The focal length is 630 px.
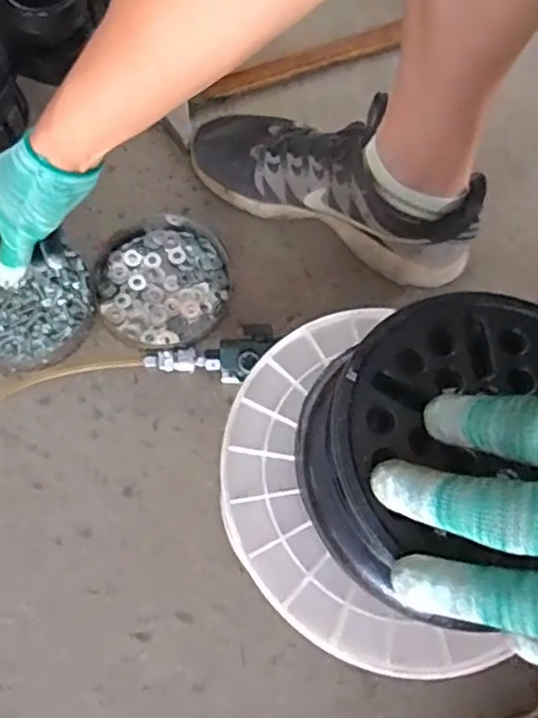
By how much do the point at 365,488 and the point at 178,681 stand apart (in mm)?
339

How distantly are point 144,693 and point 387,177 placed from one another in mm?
471

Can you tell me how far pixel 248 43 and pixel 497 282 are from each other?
41.8cm

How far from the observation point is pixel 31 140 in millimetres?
422

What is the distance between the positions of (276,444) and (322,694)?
268 mm

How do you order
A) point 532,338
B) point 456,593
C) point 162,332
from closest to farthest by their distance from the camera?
point 456,593, point 532,338, point 162,332

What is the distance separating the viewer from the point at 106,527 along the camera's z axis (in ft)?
1.836

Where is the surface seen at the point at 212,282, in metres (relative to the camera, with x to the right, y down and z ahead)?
(-0.061, -0.080, 0.621)

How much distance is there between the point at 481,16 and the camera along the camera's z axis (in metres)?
0.427

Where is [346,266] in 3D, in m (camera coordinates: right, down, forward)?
(0.073, -0.101, 0.668)

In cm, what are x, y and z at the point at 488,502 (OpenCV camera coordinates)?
(7.3, 4.7, 24.5)

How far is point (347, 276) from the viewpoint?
26.30 inches

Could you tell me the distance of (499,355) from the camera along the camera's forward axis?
0.312 meters

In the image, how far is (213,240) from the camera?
24.41 inches

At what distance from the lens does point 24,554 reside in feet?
1.770

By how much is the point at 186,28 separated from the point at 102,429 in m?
0.369

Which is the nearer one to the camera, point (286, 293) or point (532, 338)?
point (532, 338)

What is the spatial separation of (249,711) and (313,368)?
30.8 centimetres

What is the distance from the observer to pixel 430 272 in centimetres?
63.0

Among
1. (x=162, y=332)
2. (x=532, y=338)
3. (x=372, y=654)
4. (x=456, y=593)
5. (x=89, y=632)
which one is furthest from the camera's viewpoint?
(x=162, y=332)

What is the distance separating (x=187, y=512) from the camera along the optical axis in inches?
22.56
